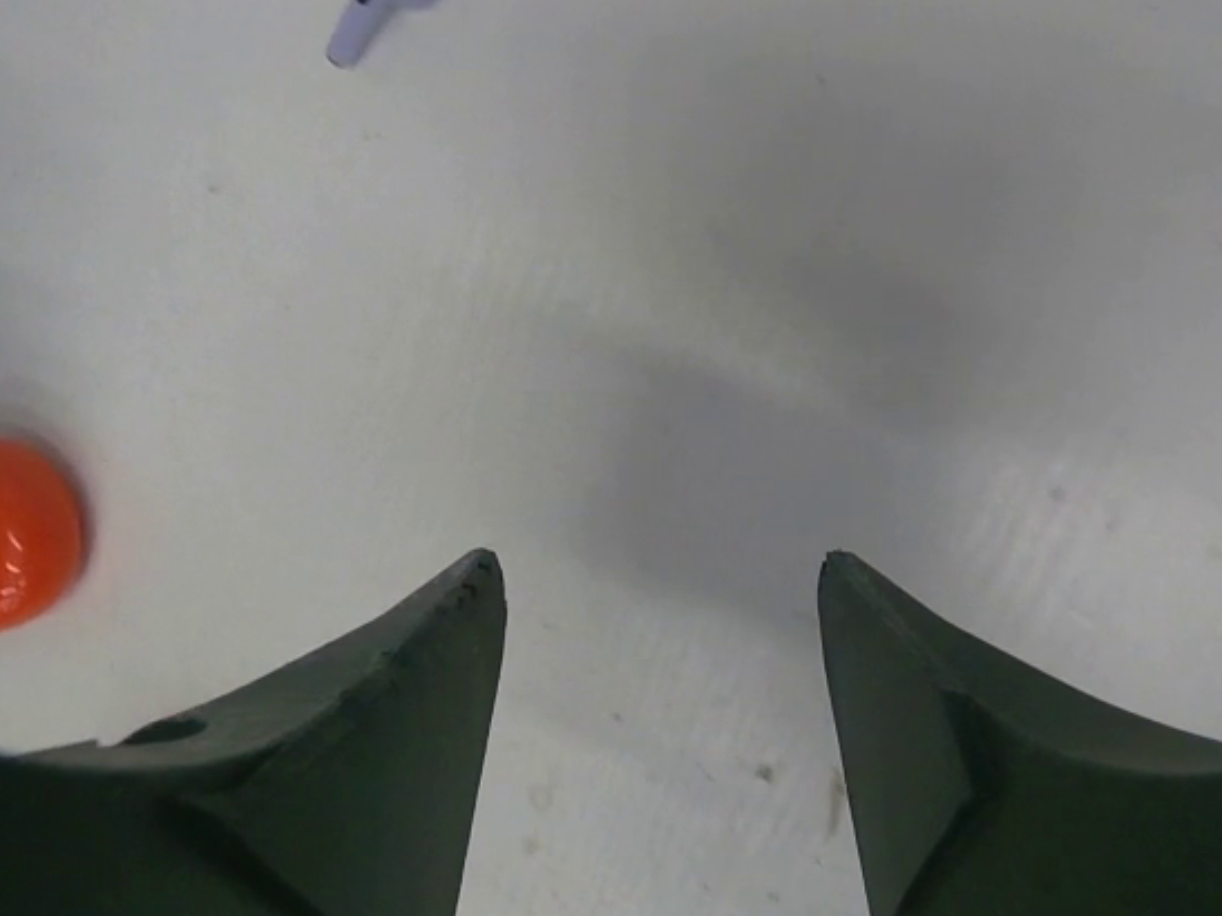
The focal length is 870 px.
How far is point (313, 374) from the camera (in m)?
0.20
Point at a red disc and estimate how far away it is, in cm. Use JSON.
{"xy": [14, 506], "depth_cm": 20.6}
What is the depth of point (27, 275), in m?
0.22
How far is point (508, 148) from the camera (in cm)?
18.8
